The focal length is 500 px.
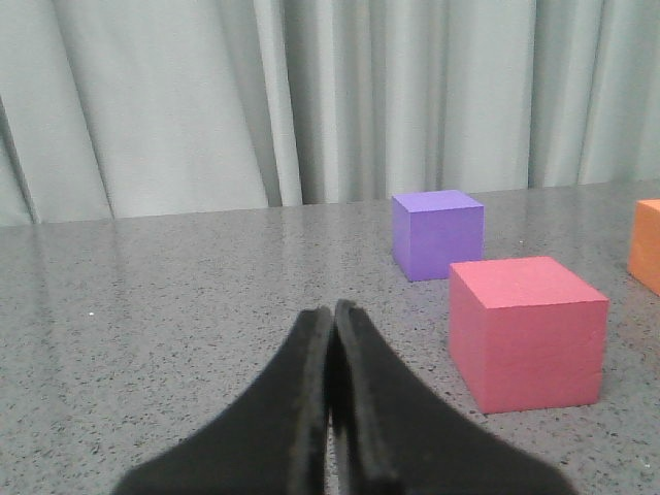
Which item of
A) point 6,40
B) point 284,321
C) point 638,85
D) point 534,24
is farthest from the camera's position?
point 638,85

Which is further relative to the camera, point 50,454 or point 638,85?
point 638,85

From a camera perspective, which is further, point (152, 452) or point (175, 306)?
point (175, 306)

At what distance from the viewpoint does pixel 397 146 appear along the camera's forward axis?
0.658 metres

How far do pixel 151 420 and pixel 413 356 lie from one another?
0.151m

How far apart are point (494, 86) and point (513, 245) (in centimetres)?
26.0

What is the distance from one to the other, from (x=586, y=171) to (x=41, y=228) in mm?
707

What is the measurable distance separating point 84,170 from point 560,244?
0.543m

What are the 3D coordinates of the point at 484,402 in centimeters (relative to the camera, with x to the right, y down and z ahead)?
(7.7, 8.9, 25.4)

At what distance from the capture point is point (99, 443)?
0.250 meters

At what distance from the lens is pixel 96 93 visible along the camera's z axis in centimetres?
60.6

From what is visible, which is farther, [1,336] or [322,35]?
[322,35]

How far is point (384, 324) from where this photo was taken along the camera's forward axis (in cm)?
34.7

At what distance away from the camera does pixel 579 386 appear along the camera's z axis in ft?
0.831

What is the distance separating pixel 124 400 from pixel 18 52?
1.557ft

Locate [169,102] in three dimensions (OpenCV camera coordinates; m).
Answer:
(-0.194, -0.147, 0.613)

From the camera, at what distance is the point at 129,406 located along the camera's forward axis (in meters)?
0.276

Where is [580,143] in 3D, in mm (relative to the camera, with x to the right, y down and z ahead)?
(334, -108, 683)

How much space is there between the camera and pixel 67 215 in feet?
2.097

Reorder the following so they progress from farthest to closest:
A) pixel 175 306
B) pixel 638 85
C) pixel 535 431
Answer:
pixel 638 85
pixel 175 306
pixel 535 431

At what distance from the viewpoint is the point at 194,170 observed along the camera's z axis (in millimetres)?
641

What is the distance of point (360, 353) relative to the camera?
90 millimetres

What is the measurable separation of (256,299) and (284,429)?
1.106 ft
